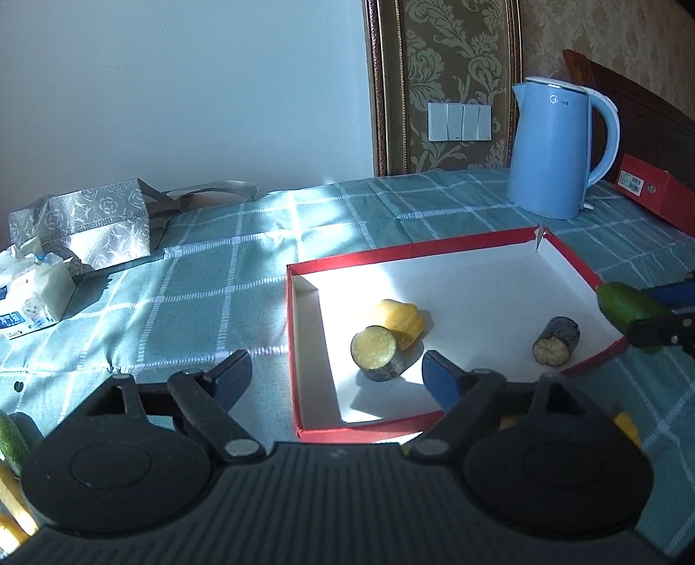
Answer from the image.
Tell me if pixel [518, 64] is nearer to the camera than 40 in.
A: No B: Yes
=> B: Yes
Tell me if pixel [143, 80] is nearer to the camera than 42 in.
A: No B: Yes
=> B: Yes
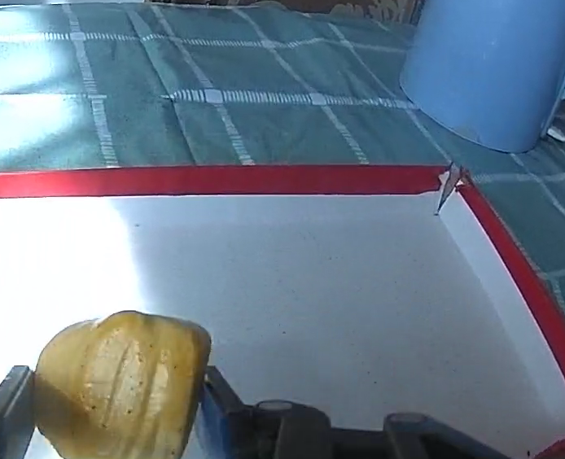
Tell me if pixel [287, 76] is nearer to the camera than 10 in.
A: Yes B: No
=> B: No
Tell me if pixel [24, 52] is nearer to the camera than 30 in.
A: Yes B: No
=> A: Yes
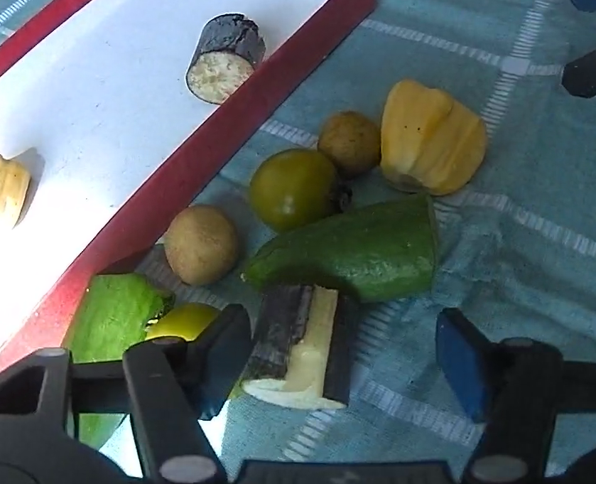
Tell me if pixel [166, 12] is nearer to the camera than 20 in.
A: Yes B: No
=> A: Yes
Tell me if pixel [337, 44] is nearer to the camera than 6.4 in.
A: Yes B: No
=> B: No
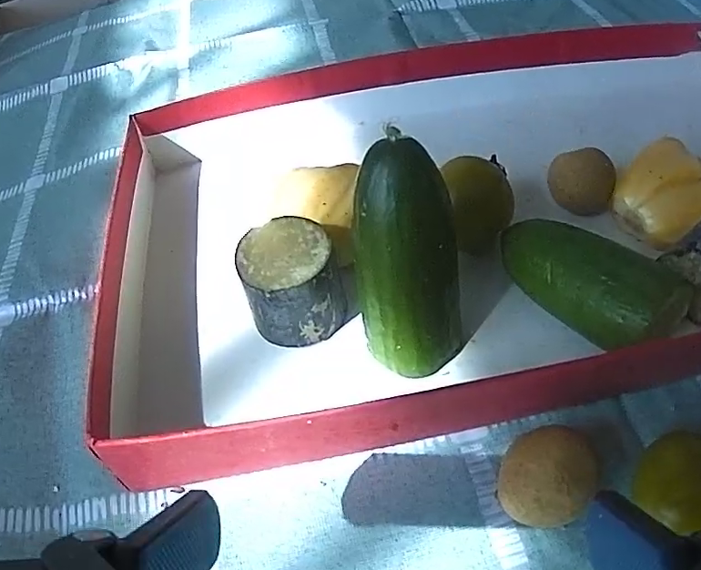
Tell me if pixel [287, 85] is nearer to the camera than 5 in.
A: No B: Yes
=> A: No
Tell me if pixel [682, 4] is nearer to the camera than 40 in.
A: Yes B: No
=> A: Yes
